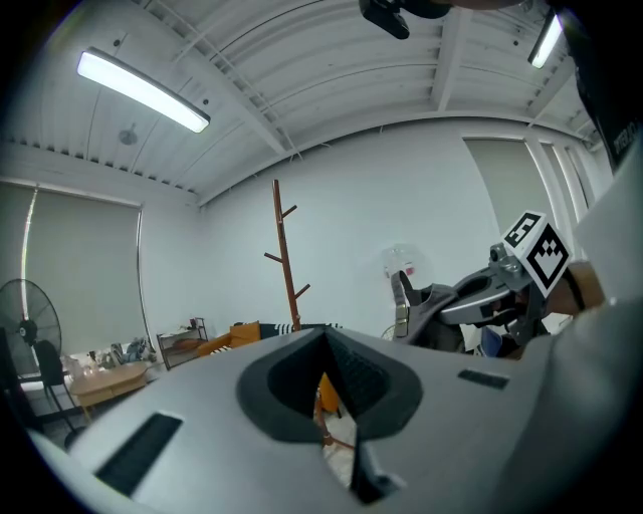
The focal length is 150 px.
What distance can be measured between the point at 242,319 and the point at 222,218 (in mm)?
1631

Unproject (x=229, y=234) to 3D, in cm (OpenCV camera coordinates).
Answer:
(-144.2, -35.3, 209.6)

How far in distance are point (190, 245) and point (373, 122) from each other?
10.478 ft

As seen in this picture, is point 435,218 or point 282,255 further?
point 435,218

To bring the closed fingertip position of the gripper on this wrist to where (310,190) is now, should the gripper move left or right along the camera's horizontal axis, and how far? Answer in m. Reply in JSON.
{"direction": "left", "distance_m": 0.157}

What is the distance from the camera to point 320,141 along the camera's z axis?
152.1 cm

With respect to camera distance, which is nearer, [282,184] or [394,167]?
[394,167]

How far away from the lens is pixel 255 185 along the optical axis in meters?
1.973

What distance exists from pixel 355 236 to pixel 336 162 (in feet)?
3.063

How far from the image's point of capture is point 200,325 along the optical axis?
1.794m

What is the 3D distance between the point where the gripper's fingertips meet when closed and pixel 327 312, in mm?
1578

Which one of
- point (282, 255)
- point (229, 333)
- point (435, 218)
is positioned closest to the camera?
point (282, 255)

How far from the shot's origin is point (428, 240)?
4.253 ft

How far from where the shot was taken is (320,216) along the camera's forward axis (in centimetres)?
165.2

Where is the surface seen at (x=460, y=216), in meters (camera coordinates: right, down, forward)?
(1.378, -0.414, 1.189)

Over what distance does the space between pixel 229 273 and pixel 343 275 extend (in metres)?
1.696

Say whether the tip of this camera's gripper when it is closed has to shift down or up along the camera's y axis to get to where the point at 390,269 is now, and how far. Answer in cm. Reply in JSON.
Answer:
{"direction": "down", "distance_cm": 5.2}

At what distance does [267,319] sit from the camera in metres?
1.823

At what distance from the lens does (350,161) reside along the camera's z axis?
156.3 cm

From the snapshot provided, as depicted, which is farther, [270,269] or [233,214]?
[233,214]

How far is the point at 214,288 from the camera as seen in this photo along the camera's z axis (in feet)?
7.066

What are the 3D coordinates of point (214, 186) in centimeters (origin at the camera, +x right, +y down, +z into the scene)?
(-175.9, -115.2, 200.4)

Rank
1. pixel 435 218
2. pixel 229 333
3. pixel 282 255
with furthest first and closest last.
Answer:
pixel 229 333 → pixel 435 218 → pixel 282 255

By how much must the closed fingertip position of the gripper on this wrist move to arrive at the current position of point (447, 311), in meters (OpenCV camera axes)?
(0.149, 0.016, 0.044)

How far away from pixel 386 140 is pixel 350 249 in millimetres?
1379

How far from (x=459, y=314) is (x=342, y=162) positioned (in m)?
1.875

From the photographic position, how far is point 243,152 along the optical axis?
5.282 ft
